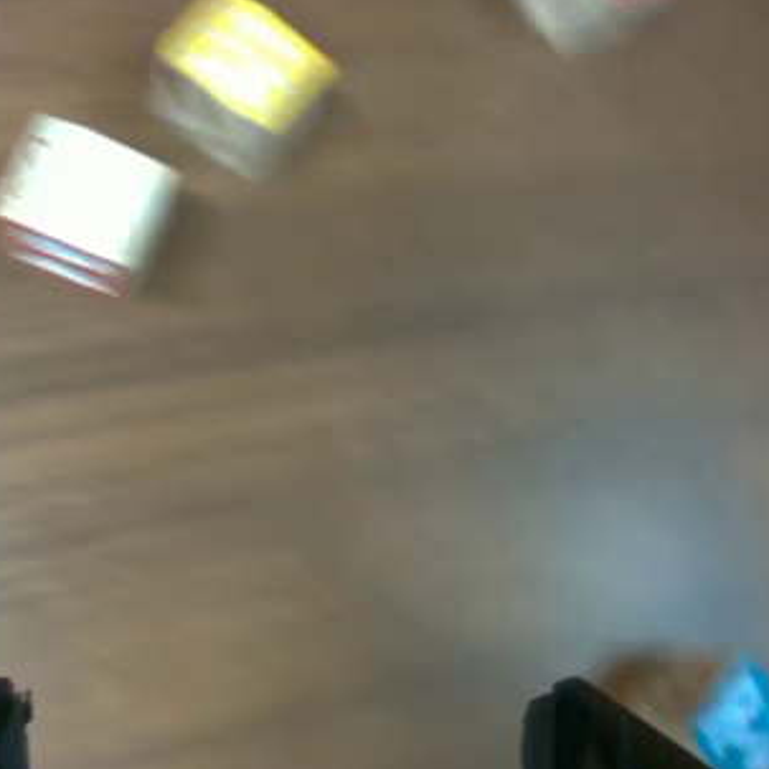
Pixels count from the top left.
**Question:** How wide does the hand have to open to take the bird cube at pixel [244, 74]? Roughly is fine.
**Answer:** roughly 5 cm

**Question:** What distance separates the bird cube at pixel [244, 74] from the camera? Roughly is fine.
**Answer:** roughly 22 cm

